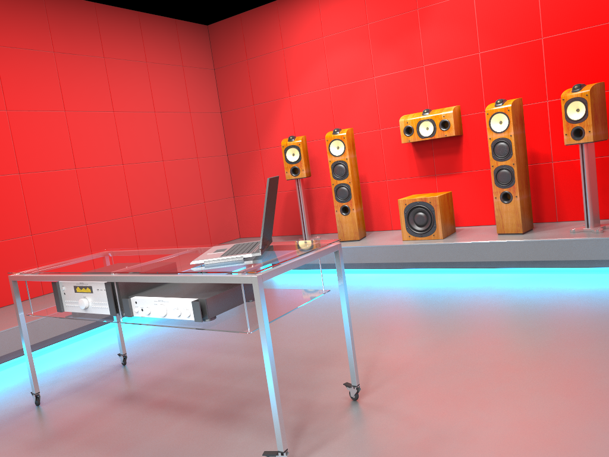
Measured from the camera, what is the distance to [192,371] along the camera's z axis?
2.83 metres

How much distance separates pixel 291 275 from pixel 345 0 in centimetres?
271

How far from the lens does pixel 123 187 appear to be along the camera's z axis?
502 centimetres

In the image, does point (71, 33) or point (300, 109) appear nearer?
point (71, 33)

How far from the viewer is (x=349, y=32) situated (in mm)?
5143

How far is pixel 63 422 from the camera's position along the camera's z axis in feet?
7.89

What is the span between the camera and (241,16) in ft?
19.0

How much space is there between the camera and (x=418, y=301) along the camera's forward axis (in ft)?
11.6

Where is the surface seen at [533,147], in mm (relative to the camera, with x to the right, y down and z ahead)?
(1915, -680, 4418)

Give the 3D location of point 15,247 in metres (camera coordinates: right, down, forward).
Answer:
(-2.28, 0.15, 4.16)

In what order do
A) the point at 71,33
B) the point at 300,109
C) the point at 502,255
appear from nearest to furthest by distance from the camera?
the point at 502,255 → the point at 71,33 → the point at 300,109

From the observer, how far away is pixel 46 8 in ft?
14.7

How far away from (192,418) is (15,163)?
116 inches

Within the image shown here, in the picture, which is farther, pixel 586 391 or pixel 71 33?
pixel 71 33

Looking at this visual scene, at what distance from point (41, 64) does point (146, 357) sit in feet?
9.12

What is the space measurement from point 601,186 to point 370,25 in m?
2.49

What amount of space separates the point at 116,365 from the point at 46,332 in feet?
2.47

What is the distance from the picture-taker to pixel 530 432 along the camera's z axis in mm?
1801

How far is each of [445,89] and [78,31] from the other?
10.9ft

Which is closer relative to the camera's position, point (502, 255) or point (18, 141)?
point (502, 255)

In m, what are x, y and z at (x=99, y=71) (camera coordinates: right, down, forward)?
(-1.89, -1.45, 4.87)

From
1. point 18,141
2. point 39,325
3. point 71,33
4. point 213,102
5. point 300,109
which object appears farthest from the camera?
point 213,102

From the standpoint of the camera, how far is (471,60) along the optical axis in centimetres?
457
